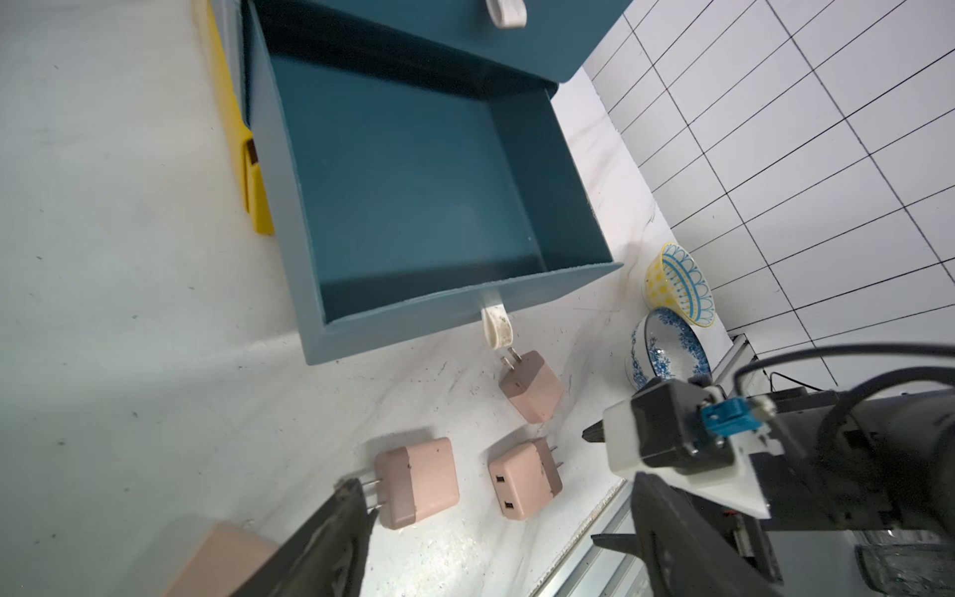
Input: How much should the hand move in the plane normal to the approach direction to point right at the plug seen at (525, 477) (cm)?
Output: Right 2.7 centimetres and down 14.1 centimetres
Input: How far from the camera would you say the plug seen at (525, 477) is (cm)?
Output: 25.5 centimetres
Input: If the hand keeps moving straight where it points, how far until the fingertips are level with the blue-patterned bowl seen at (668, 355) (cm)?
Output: 29.3 centimetres
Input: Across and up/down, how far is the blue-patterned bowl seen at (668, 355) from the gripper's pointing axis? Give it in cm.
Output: Right 23.0 centimetres and down 16.8 centimetres
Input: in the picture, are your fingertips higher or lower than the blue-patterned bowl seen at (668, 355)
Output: Lower
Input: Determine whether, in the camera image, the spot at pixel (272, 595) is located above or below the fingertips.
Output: Below
